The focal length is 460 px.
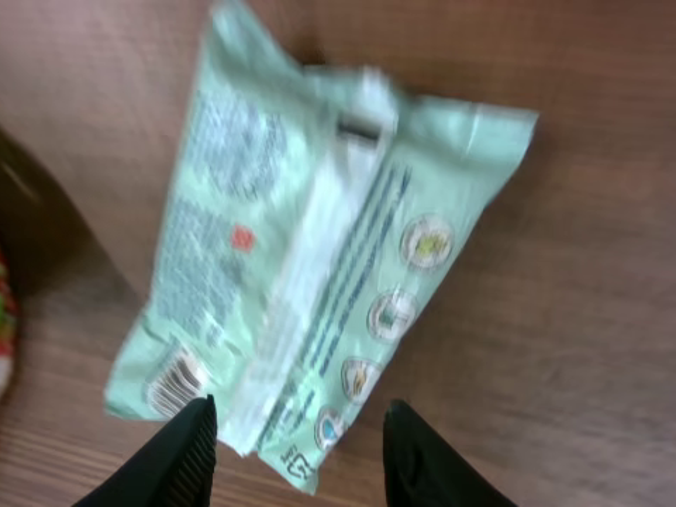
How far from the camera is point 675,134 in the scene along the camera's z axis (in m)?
0.121

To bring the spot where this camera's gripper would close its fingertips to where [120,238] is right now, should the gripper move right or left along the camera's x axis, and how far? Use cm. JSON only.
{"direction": "left", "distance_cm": 6.8}

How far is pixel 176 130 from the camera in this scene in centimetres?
14.0

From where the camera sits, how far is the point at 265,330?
0.122m

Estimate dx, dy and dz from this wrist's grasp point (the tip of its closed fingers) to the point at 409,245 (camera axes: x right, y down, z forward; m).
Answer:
(0.025, -0.036, 0.013)

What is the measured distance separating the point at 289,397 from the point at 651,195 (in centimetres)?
11.0

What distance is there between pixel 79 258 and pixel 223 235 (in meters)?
0.076

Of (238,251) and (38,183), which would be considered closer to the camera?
(238,251)

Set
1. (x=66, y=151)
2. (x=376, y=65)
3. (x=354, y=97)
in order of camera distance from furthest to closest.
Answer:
(x=66, y=151) > (x=376, y=65) > (x=354, y=97)

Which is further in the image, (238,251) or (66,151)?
(66,151)

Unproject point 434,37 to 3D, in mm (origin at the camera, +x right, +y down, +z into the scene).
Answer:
(25, -57, 122)

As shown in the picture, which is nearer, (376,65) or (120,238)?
(376,65)

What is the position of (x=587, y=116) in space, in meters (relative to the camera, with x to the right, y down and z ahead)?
(0.064, -0.035, 0.123)

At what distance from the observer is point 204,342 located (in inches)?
5.14

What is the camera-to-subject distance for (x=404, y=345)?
0.149m

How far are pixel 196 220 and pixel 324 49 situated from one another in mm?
59

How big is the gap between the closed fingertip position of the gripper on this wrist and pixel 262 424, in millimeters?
42

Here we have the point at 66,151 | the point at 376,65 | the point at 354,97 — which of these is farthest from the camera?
the point at 66,151

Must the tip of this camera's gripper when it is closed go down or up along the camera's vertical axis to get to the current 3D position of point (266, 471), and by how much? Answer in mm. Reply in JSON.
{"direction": "down", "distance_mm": 48}

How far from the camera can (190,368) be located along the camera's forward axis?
0.134 metres

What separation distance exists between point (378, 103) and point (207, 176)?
46 millimetres

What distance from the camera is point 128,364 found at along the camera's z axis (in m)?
0.141

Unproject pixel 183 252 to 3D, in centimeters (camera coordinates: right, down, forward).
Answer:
(-4.3, 0.0, 12.4)

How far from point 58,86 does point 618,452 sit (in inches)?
8.38

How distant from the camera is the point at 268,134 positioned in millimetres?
106

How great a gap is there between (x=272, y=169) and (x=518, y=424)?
0.112m

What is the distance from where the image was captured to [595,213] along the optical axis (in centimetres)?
12.9
